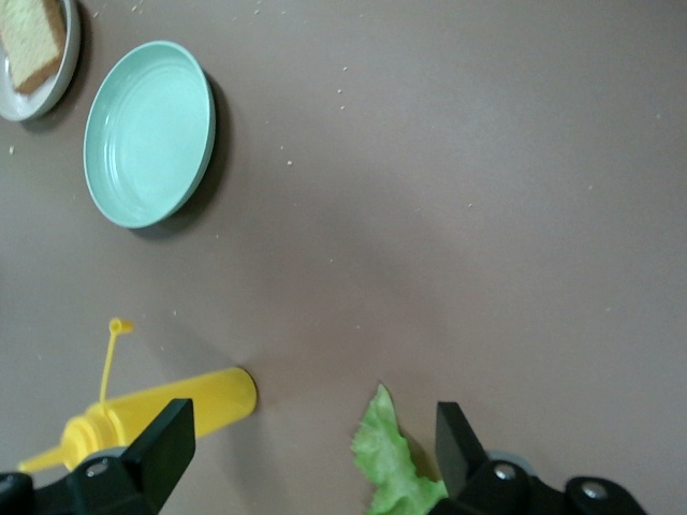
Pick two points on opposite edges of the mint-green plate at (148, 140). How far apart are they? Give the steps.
Actual size ≈ 19.9 cm
Edges: (126, 227), (172, 43)
Apparent size = √((172 − 126)² + (227 − 43)²) = 190 px
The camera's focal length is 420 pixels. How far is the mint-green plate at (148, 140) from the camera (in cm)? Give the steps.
Depth = focal length × actual size / apparent size = 420 × 19.9 / 190 = 44.0 cm
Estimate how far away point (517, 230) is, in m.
0.291
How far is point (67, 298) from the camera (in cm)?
52.8
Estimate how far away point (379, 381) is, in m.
0.331
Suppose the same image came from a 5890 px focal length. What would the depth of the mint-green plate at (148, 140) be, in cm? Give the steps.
Depth = focal length × actual size / apparent size = 5890 × 19.9 / 190 = 616.9 cm
